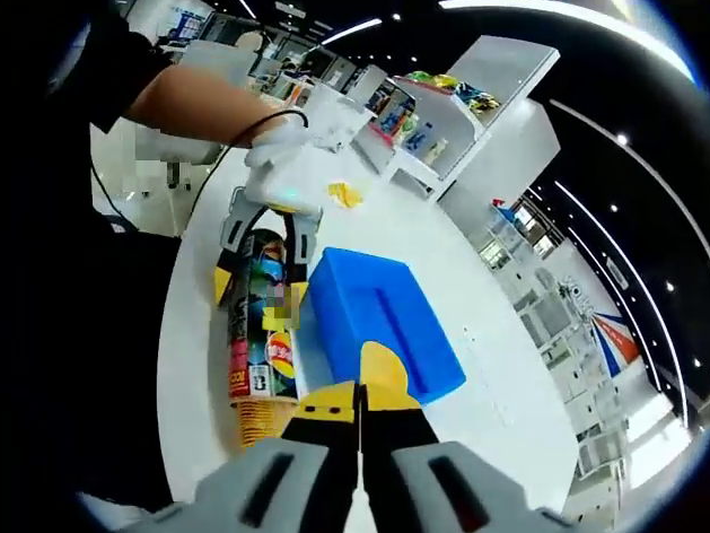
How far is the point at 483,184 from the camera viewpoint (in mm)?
2568

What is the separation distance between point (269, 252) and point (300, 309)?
99 millimetres

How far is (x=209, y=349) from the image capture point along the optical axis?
0.21 metres

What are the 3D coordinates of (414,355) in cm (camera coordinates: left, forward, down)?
(-9.8, 36.5, 14.6)

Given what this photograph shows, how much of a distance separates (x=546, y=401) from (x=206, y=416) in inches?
37.54

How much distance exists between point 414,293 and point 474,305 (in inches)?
15.37

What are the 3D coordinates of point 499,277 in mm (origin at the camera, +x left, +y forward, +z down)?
(-1519, 2183, 113)

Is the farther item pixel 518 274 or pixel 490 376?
pixel 518 274

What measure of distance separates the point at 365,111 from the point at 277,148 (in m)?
0.97

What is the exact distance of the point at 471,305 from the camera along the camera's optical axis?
0.65m

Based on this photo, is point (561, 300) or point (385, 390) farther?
point (561, 300)

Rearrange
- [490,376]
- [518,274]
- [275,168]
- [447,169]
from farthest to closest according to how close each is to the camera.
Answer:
[518,274]
[447,169]
[490,376]
[275,168]

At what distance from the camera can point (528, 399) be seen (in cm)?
47.6

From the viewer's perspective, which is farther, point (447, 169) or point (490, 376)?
point (447, 169)

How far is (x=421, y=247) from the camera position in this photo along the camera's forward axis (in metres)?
0.72

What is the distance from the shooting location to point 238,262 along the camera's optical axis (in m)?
0.25

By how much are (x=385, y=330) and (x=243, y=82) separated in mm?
1483

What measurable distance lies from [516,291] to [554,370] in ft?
3.04

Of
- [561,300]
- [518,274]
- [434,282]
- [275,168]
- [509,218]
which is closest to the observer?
[275,168]

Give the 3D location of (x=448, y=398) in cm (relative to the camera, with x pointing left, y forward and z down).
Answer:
(-16.1, 34.7, 23.0)

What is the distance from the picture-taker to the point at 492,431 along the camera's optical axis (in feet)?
1.08

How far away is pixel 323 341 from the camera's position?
0.996 ft

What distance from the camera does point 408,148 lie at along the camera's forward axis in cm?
130.3
